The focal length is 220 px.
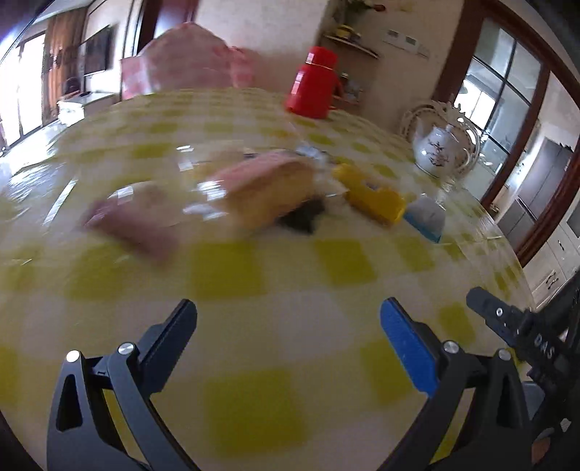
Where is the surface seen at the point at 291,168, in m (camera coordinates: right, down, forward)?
(0.002, -0.066, 0.203)

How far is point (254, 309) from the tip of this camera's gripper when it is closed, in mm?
40

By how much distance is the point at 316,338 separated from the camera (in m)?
0.151

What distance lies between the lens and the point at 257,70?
3.579 ft

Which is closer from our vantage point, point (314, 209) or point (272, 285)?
point (272, 285)

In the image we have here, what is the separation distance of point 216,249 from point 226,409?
128mm

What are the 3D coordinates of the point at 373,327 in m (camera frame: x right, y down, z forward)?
(0.071, 0.075, 0.168)

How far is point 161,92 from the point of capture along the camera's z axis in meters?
0.580

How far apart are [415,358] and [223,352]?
11.3cm

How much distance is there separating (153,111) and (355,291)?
0.582 m

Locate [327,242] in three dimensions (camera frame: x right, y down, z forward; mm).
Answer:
(39, 4, 229)

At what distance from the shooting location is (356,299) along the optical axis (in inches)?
7.31

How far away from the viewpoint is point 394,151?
23.41 inches

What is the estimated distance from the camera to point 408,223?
30.8cm

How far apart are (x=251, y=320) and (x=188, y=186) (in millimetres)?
173

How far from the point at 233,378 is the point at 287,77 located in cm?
139.7

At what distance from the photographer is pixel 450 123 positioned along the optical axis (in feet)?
3.156

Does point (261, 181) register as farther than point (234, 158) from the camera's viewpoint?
No

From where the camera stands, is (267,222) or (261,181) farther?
(267,222)

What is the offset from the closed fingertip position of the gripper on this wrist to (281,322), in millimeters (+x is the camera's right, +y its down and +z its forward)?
(-5, 26, 24)

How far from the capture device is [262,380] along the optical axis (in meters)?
0.121

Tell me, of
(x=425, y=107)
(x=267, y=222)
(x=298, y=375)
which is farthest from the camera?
(x=425, y=107)

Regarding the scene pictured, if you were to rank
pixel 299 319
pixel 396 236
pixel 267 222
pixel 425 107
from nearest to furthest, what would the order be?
pixel 299 319, pixel 267 222, pixel 396 236, pixel 425 107

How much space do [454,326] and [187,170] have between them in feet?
1.230

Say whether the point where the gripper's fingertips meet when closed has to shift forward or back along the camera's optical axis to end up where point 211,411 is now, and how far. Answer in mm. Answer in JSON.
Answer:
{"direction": "back", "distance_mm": 33}

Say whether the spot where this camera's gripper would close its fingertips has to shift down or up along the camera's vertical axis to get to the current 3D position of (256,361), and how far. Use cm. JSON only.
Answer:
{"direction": "down", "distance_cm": 4.6}

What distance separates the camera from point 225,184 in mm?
179
